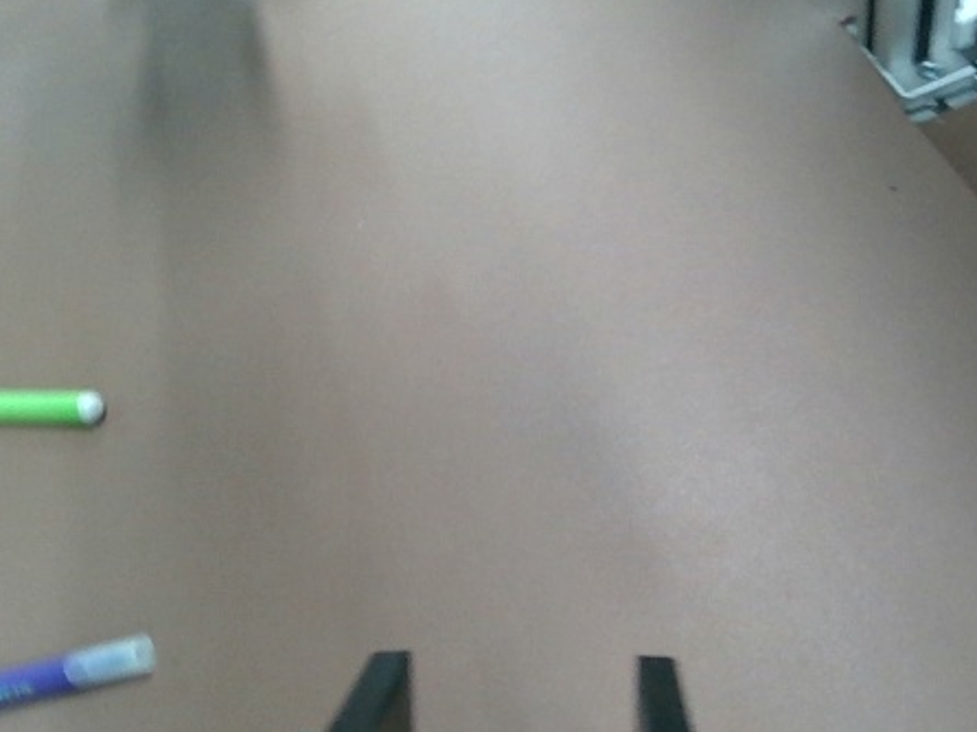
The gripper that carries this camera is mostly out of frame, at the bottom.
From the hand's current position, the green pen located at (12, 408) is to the left.
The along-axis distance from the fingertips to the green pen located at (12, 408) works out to 30.8cm.
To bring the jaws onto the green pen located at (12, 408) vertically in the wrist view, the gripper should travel 1.7cm up.
